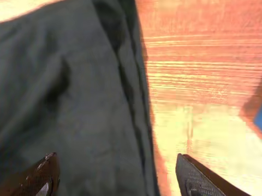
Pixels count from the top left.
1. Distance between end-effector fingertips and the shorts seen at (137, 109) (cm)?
About 9.5 centimeters.
